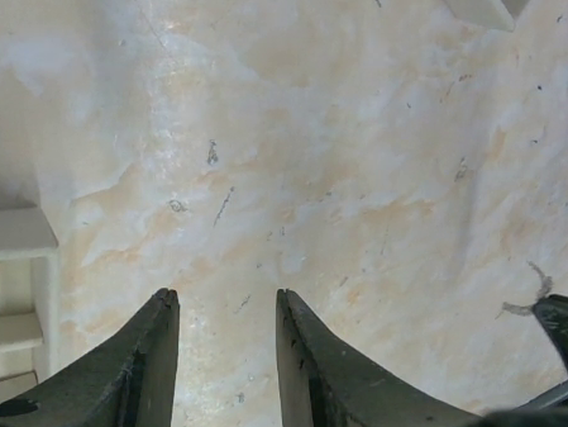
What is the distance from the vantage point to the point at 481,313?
1.289ft

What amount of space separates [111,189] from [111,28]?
5.7 centimetres

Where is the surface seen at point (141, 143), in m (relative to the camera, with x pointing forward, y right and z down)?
(0.198, -0.053, -0.026)

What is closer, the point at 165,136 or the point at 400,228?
the point at 165,136

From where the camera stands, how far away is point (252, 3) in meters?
0.198

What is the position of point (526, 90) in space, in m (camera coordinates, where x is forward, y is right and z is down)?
(0.308, 0.129, -0.065)

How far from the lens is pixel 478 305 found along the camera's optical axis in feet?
1.268

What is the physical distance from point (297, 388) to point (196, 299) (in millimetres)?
152

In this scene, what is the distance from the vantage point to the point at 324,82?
23.2cm

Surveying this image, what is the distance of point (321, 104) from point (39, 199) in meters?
0.121

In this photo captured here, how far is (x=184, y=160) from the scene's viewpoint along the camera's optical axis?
0.211m

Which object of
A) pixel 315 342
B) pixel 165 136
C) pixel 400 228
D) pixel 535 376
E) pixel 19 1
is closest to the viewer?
pixel 315 342

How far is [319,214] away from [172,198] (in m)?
0.078

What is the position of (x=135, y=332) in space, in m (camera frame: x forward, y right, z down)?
(0.105, -0.029, 0.024)

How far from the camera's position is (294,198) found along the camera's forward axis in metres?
0.250

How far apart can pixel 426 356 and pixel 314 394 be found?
0.320 m

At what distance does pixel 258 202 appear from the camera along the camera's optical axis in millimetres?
240

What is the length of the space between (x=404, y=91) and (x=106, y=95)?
5.47 inches

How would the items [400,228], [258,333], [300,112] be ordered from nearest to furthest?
[300,112]
[258,333]
[400,228]

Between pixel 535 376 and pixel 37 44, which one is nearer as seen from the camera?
pixel 37 44

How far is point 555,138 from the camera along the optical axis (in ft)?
1.128

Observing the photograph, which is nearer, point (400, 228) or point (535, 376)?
point (400, 228)

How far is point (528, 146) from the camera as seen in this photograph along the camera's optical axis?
0.332 metres
